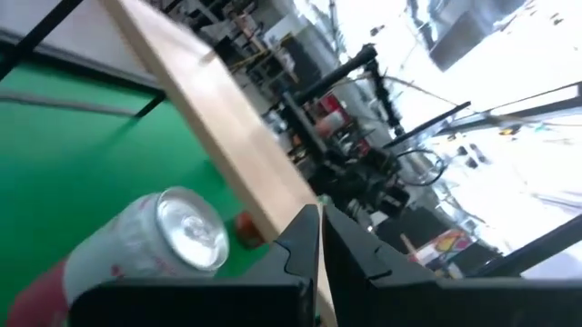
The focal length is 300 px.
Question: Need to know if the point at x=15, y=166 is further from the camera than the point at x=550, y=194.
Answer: No

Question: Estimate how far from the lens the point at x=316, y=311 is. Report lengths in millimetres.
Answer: 209 mm

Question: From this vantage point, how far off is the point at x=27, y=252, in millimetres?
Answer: 200 mm

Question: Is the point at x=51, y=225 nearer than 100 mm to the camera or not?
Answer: No

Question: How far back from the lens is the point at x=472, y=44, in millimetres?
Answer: 3276 mm

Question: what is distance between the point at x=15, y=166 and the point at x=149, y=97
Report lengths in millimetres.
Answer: 270 mm

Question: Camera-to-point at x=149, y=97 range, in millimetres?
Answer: 475 mm

